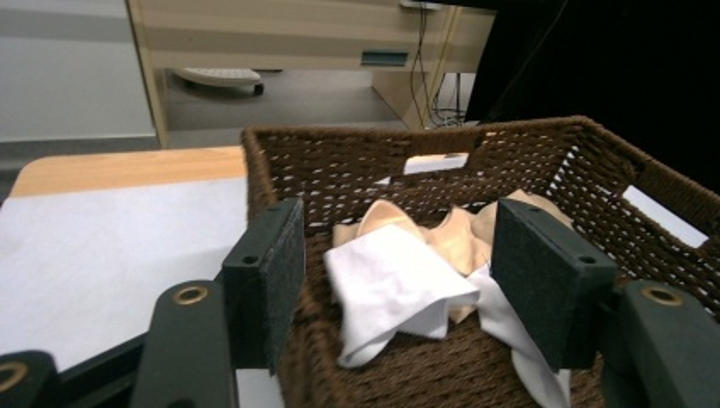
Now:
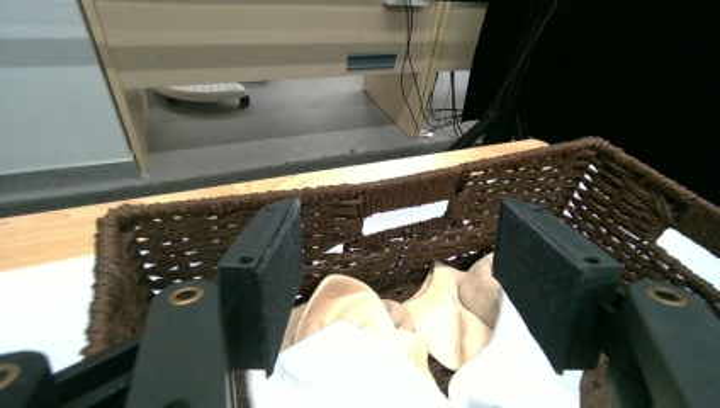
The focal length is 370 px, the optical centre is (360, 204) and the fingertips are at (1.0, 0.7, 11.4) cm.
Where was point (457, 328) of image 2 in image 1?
[470, 250]
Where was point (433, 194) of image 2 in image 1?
[459, 146]
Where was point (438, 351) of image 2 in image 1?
[456, 262]
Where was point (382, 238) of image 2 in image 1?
[417, 178]
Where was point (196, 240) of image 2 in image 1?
[294, 158]
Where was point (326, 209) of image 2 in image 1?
[383, 147]
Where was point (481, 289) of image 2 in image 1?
[488, 224]
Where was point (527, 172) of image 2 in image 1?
[528, 138]
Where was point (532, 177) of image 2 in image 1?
[532, 143]
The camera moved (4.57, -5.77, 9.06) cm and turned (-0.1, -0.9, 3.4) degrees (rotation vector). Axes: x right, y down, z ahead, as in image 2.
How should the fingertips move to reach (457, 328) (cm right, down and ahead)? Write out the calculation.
Match in image 1: (470, 250)
Lens distortion: small
Without the rotation = (470, 250) rotated by (0.1, 0.9, -3.4) degrees = (479, 243)
Parallax in y = 243 - 328 = -85 px
Pixels from centre = 243 - 204 = 39 px
Depth = (focal length * move down - pixels from centre * move ahead) / parallax = (370 * (-5.77) - 39 * 9.06) / (-85) = (-2134.9 - 353.34) / (-85) = -2488.24 / (-85) = 29.3 cm
Right of the camera = (x - centre x) * depth / focal length = (457 - 360) * 29.3 / 370 = 7.7 cm
Down from the camera = (y - centre y) * depth / focal length = (328 - 204) * 29.3 / 370 = 9.8 cm
Offset = (right, down, depth) - fingertips = (7.7, 9.8, 29.3) - (1.0, 0.7, 11.4) = (6.7, 9.1, 17.9) cm
Is that point where the fingertips would close? no
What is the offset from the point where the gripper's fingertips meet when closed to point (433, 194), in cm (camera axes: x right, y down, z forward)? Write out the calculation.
Match in image 1: (459, 146)
Lens distortion: small
Without the rotation = (459, 146) rotated by (0.1, 0.9, -3.4) degrees = (462, 139)
Parallax in y = 139 - 194 = -55 px
Pixels from centre = 139 - 204 = -65 px
Depth = (focal length * move down - pixels from centre * move ahead) / parallax = (370 * (-5.77) - (-65) * 9.06) / (-55) = (-2134.9 - (-588.9)) / (-55) = -1546 / (-55) = 28.1 cm
Right of the camera = (x - centre x) * depth / focal length = (433 - 360) * 28.1 / 370 = 5.5 cm
Down from the camera = (y - centre y) * depth / focal length = (194 - 204) * 28.1 / 370 = -0.8 cm
Offset = (right, down, depth) - fingertips = (5.5, -0.8, 28.1) - (1.0, 0.7, 11.4) = (4.5, -1.5, 16.7) cm
Is that point where the fingertips would close? no
